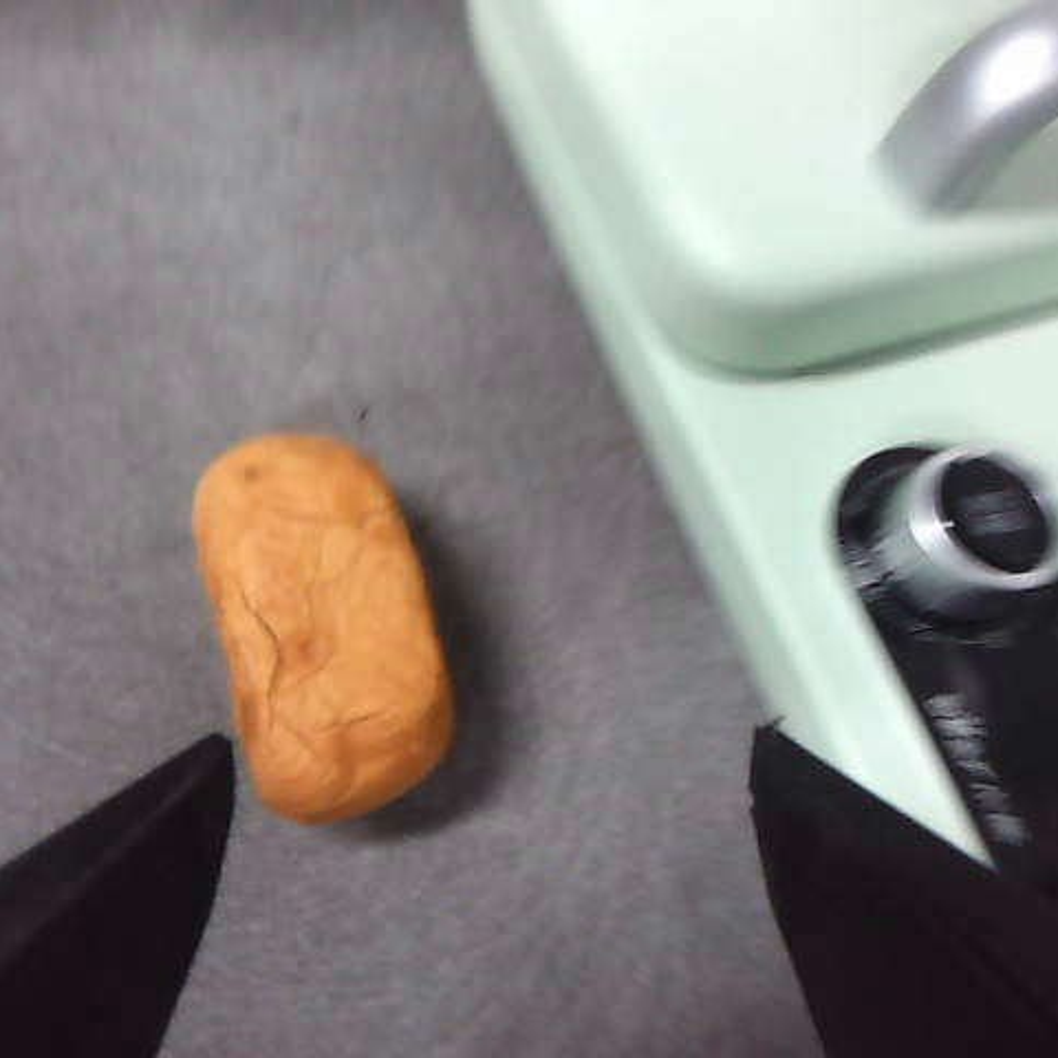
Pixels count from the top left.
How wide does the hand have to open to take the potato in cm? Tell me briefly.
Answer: For the potato, the width is 4.4 cm.
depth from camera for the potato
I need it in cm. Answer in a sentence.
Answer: The camera's distance to the potato comes out to 21.5 cm.
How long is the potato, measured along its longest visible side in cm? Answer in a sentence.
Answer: A ruler laid along the potato would read about 8.7 cm.
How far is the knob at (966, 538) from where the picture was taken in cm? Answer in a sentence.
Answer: The camera is separated from the knob at (966, 538) by 19.8 cm.
